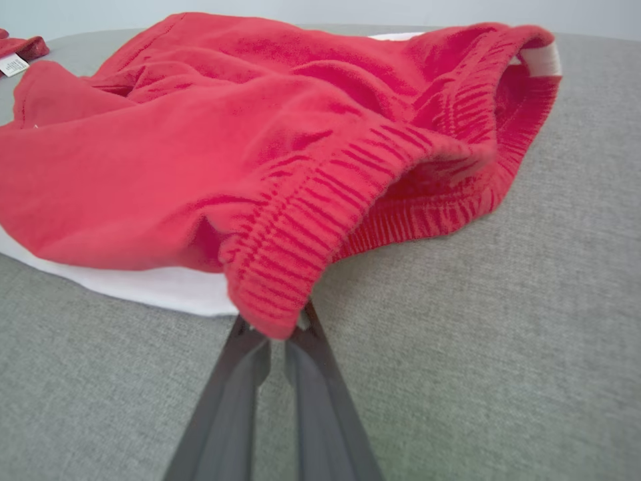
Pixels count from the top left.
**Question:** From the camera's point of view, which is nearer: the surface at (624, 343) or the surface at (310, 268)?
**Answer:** The surface at (310, 268)

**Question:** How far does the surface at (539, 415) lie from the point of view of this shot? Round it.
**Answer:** 10 cm

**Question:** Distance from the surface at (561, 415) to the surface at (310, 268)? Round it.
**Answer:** 9 cm

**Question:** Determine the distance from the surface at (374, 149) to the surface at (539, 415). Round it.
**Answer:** 9 cm

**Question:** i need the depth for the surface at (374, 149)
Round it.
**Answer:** 9 cm

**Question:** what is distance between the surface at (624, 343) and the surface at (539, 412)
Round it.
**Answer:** 4 cm

